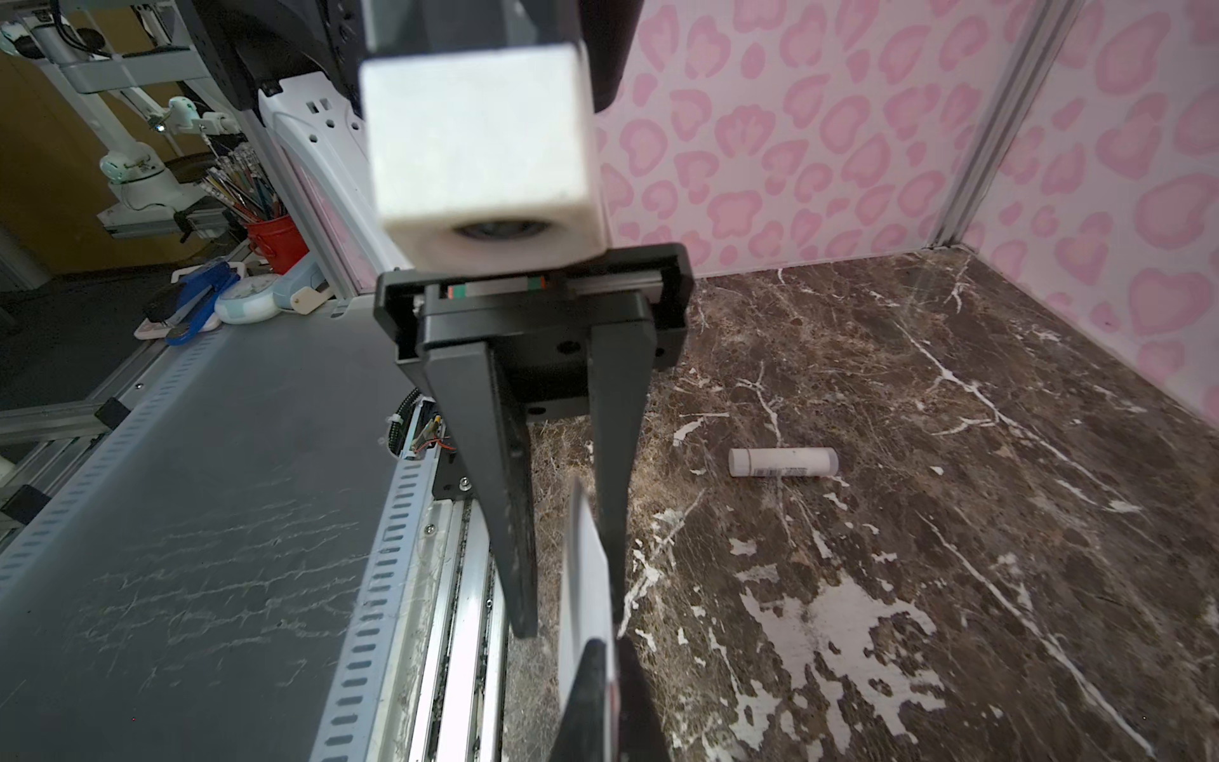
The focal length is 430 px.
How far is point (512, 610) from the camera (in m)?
0.116
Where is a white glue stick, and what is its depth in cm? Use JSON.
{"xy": [785, 461], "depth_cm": 40.7}
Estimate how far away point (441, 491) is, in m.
0.424
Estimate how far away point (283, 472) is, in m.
0.461
